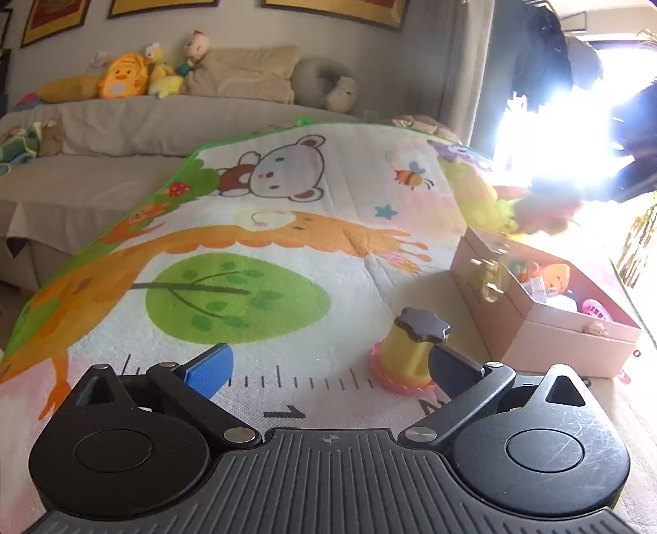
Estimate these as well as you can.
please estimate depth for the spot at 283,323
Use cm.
23 centimetres
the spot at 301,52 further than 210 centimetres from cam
no
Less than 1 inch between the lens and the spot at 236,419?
no
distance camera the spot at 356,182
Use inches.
24 inches
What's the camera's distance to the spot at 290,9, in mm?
1052 millimetres
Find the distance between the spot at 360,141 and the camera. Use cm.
66 centimetres
